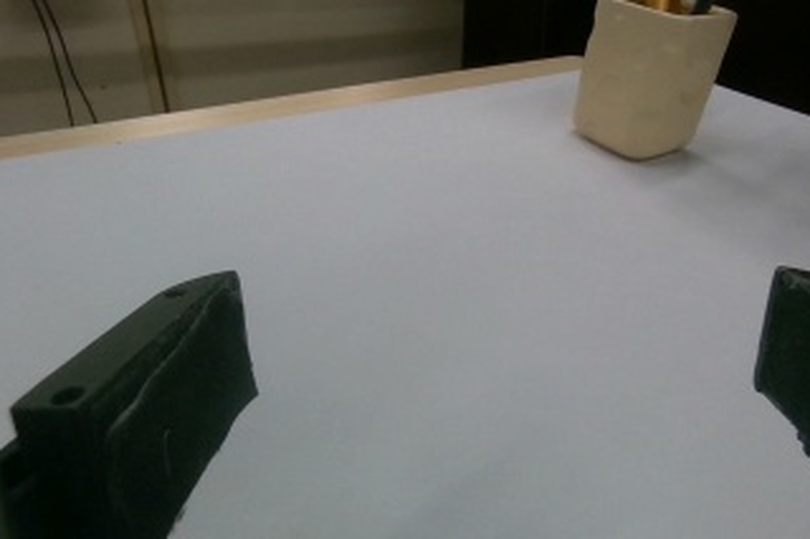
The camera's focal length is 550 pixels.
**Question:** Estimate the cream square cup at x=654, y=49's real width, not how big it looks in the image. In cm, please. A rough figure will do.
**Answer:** 10 centimeters

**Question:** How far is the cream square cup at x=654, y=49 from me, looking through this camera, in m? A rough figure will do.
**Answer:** 0.37 meters

